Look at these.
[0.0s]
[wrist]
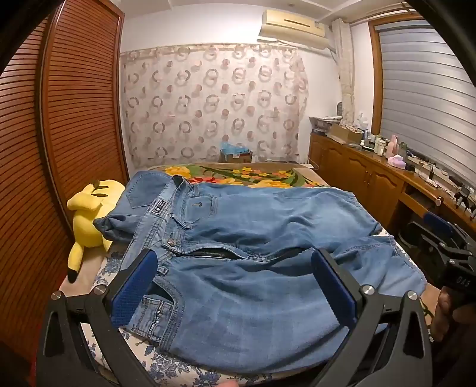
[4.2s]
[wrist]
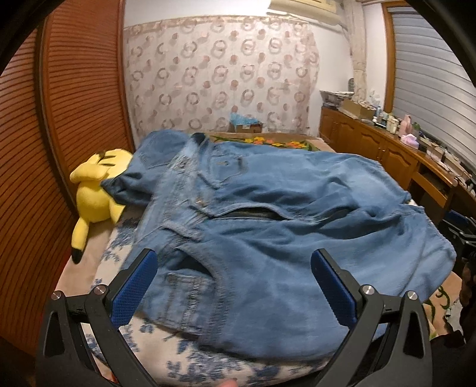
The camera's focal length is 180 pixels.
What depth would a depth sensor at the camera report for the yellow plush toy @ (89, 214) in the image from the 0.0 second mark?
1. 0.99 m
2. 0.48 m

2. 0.48 m

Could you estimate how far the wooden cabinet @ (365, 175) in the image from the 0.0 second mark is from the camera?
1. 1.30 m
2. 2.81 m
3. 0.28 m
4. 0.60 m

1. 1.30 m

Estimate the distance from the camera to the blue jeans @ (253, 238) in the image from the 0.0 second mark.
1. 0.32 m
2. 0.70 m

1. 0.32 m

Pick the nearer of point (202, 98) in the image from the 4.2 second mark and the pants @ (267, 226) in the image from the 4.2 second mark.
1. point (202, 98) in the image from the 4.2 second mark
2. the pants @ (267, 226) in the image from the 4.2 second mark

2. the pants @ (267, 226) in the image from the 4.2 second mark

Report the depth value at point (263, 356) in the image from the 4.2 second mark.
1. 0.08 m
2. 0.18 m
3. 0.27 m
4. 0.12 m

4. 0.12 m

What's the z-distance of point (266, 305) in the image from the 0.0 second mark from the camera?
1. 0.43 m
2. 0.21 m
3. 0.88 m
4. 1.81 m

2. 0.21 m

